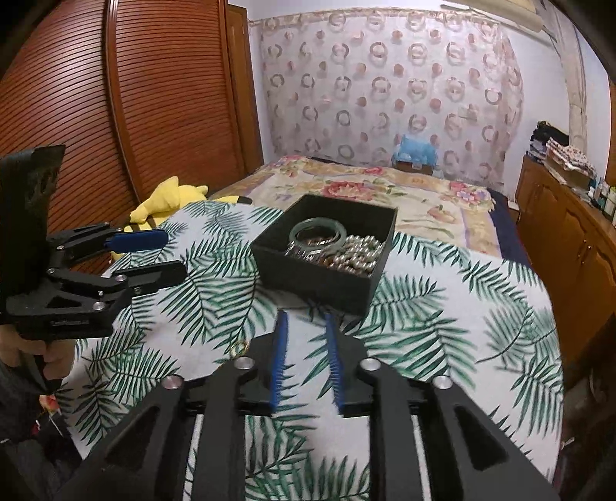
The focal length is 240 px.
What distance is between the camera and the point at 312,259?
0.871 feet

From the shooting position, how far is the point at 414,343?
0.20 meters

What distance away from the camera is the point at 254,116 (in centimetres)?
200.2

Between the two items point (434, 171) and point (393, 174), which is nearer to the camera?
point (393, 174)

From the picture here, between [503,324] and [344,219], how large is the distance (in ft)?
0.79

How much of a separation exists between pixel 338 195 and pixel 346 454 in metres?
1.07

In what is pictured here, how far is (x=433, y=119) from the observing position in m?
1.47

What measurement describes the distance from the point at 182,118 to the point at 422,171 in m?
1.63

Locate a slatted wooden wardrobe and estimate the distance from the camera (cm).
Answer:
(135, 96), 60.3 cm

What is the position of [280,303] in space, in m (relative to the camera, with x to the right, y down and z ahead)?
(-0.028, 0.047, 0.251)

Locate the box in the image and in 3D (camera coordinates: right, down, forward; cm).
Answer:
(323, 287), at (1.6, 2.6, 22.4)

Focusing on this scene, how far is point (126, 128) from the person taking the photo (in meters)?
0.63

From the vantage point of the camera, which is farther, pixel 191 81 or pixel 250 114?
pixel 250 114

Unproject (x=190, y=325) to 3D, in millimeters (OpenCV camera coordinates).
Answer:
(-130, 73, 235)

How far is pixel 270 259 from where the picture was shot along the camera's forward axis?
0.771 feet

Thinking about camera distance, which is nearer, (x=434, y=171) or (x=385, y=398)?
(x=385, y=398)

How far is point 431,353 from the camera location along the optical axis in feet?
0.61

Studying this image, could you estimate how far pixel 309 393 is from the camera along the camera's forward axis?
17.5cm

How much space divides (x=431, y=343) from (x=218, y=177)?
131.3cm
